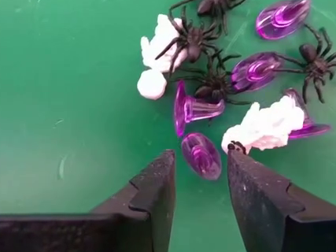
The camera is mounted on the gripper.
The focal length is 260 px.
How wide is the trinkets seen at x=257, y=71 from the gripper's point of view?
1.4 cm

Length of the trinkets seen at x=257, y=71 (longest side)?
2.5 cm

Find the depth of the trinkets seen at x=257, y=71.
11.1 cm

